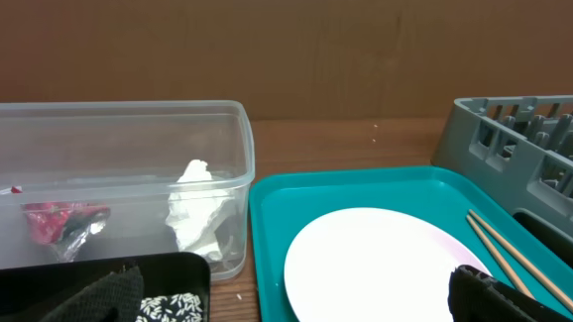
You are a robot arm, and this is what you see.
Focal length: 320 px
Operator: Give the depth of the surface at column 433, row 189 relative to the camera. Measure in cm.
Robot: 43.4 cm, roughly.
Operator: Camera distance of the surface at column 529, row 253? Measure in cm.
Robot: That's 33.1 cm.
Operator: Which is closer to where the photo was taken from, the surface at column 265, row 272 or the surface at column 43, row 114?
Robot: The surface at column 265, row 272, by the look of it.
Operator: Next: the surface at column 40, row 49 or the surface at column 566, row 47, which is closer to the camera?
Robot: Going with the surface at column 40, row 49.
